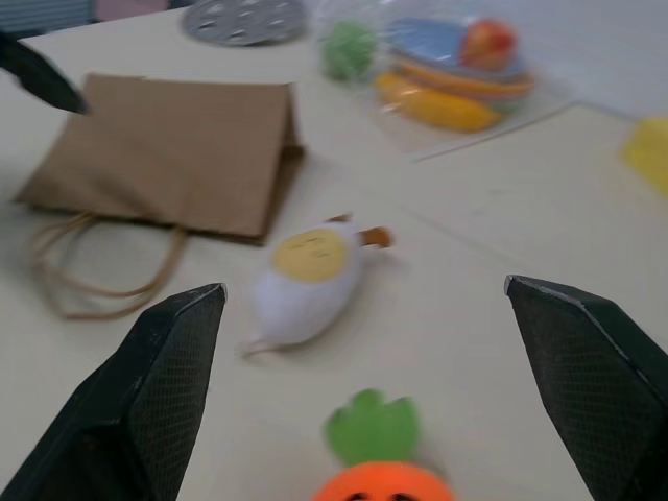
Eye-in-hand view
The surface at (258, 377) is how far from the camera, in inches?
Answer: ~9.3in
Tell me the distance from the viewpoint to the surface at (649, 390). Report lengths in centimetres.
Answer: ~5.8cm
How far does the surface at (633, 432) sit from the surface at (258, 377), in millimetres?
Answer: ~202mm
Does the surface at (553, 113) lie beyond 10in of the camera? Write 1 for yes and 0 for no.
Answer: 1
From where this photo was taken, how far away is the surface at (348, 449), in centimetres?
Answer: ~18.3cm
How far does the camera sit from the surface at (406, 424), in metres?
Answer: ~0.189m
